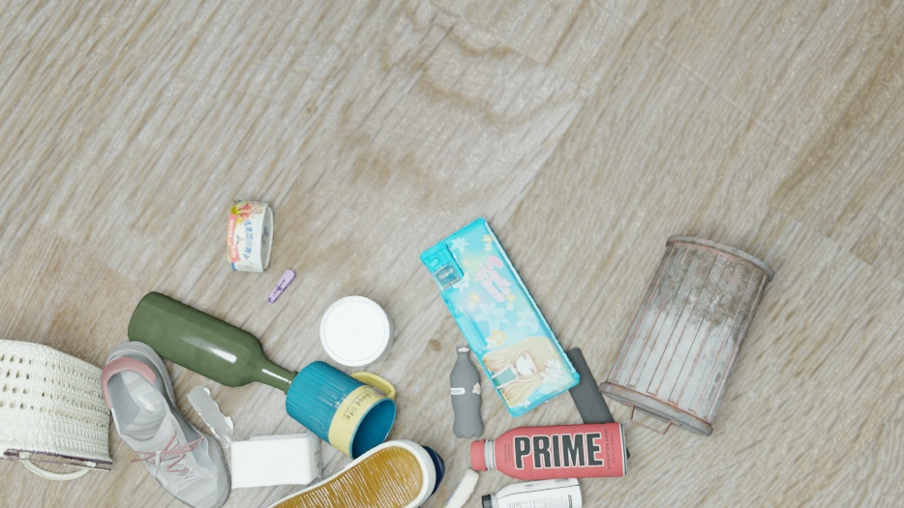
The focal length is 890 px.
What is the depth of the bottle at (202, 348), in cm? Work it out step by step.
Edge pixels: (133, 312), (290, 382)
Real size: about 20.8 cm
Size in pixels = sqrt((290 - 133)^2 + (382 - 312)^2) = 172 px
Distance from the camera = focal length * real size / size in pixels = 890 * 20.8 / 172 = 107.6 cm
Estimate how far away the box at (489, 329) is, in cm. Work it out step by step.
Edge pixels: (449, 235), (547, 400)
Real size: about 22.9 cm
Size in pixels = sqrt((547 - 449)^2 + (400 - 235)^2) = 192 px
Distance from the camera = focal length * real size / size in pixels = 890 * 22.9 / 192 = 106.2 cm
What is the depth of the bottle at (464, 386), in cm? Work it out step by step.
Edge pixels: (463, 346), (468, 438)
Real size: about 11.0 cm
Size in pixels = sqrt((468 - 463)^2 + (438 - 346)^2) = 92 px
Distance from the camera = focal length * real size / size in pixels = 890 * 11.0 / 92 = 106.4 cm
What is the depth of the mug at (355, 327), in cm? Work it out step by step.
Edge pixels: (318, 331), (392, 331)
Real size: about 8.7 cm
Size in pixels = 392 - 318 = 74 px
Distance from the camera = focal length * real size / size in pixels = 890 * 8.7 / 74 = 104.6 cm
